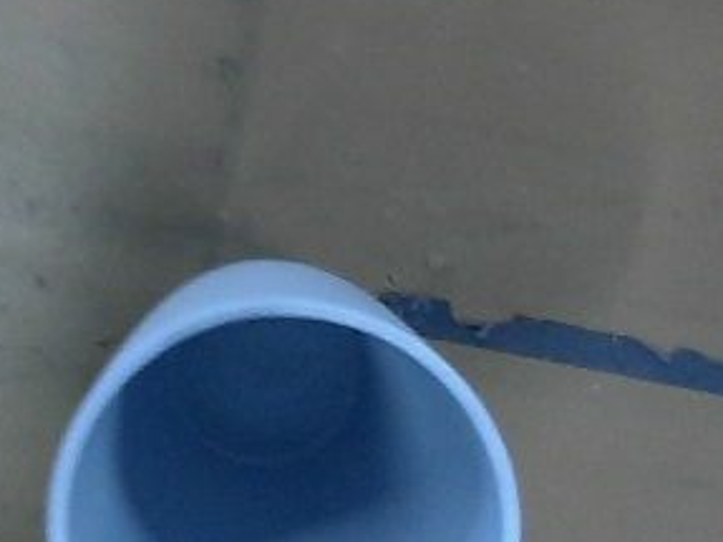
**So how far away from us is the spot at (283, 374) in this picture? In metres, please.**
0.297m

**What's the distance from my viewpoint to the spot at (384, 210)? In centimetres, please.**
29.5cm

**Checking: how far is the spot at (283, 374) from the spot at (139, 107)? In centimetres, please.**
7.6cm

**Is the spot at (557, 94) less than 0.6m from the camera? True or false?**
true

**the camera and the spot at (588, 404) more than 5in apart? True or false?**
true

